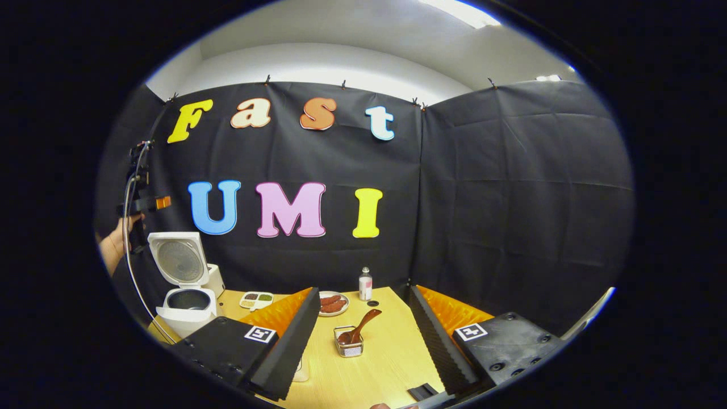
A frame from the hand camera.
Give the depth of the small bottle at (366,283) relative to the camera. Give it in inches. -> 29.0 in
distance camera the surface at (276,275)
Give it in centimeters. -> 84.3 cm
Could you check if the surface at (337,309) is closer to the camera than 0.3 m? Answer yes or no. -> No
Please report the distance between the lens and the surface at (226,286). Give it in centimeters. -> 74.1 cm
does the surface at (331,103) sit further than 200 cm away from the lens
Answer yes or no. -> No
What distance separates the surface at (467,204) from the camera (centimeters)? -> 87.5 cm
